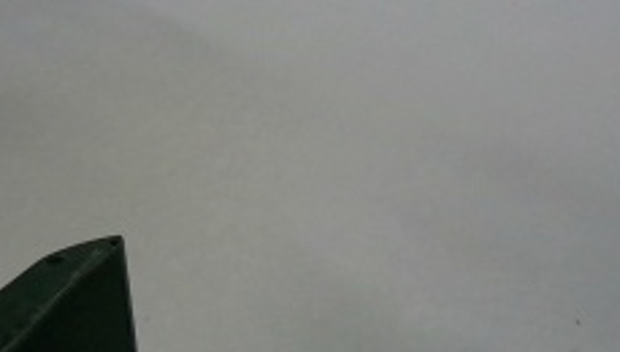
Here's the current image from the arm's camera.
**Question:** How far into the scene is the spot at pixel <564, 323>, counting from the camera? Give it in mm. No need to be exact. Just the number.
**Answer:** 135

**Question:** How far is the spot at pixel <353, 28> from me, looking through this camera? Give it in mm. No need to be exact. Just the number.
**Answer:** 239

**Question:** Report the point-to-point distance between the spot at pixel <353, 28> and the spot at pixel <101, 28>. Give it in mm. No need to be exact. Just the number.
**Answer:** 121

**Question:** How far off is the spot at pixel <374, 269> from the spot at pixel <87, 274>? Give it in mm. No need to be exact. Just the number.
**Answer:** 92

**Question:** How much further from the lens than the spot at pixel <374, 269> is the spot at pixel <152, 63>? Give it in mm. No need to be exact. Just the number.
**Answer:** 94

**Question:** Find how much deeper the spot at pixel <101, 28> is than the spot at pixel <87, 274> in this image. Give it in mm. No need to be exact. Just the number.
**Answer:** 202

**Question:** If you measured straight from the spot at pixel <299, 139> to the spot at pixel <152, 63> with a ruler, what would you get? Give it in mm. No need to be exact. Just the number.
**Answer:** 87

**Question:** So is the spot at pixel <299, 139> further from the camera than 300 mm, would you say?
**Answer:** nope

